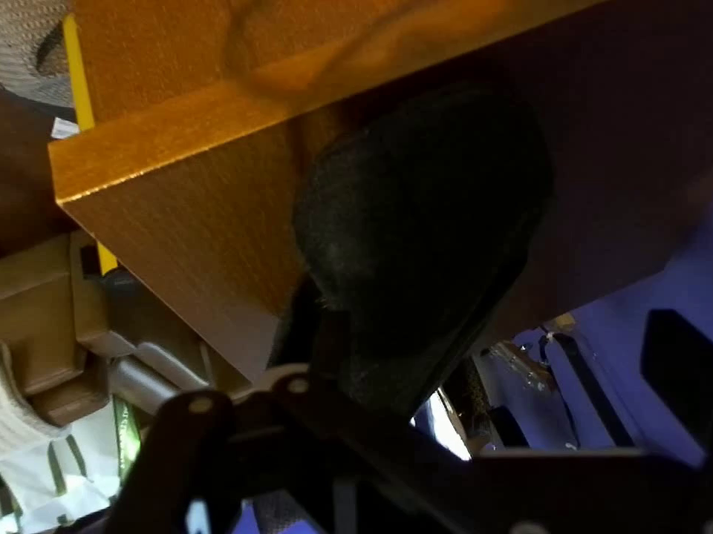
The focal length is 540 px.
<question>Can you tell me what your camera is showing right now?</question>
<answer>A dark, soft-looking item is at my gripper in front of the corner of an orange-brown wooden piece of furniture, with brown cushioned shapes and a white item at the lower left and assorted clutter against a blue-purple surface at the lower right.</answer>
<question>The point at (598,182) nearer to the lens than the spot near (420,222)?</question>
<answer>no</answer>
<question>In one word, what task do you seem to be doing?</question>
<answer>Grasping</answer>
